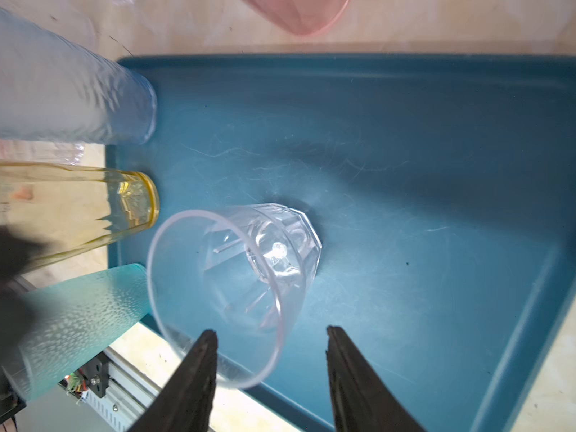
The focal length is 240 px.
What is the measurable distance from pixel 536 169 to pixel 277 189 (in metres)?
0.151

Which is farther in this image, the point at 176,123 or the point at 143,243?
the point at 143,243

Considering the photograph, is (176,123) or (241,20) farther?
(176,123)

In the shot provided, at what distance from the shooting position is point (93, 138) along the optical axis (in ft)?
0.633

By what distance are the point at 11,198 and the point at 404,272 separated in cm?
26.3

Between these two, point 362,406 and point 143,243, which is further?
point 143,243

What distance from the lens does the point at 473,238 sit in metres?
0.153

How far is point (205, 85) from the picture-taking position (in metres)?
0.204

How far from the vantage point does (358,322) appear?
0.614 ft

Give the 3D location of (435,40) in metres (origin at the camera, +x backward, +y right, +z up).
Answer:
(-0.147, 0.085, 0.096)

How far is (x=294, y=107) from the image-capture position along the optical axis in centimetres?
17.9

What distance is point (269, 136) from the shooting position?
0.190 metres

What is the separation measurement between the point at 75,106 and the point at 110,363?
338 mm

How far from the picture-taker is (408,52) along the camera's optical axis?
0.500ft

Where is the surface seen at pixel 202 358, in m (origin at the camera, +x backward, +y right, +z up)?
(-0.077, -0.028, -0.043)

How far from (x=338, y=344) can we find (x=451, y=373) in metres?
0.134

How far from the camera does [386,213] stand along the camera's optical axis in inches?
6.63

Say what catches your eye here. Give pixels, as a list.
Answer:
- grey-blue frosted glass (33, 75)
- amber glass (52, 201)
- teal glass (82, 311)
